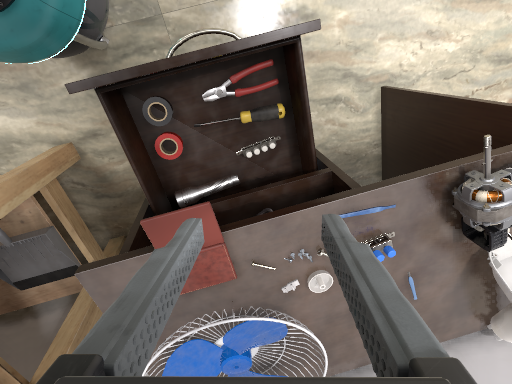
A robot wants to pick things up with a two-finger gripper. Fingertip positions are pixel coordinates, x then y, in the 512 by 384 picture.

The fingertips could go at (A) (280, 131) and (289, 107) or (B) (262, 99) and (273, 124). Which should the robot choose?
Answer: B

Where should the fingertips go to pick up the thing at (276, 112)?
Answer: [[251, 103], [256, 125]]

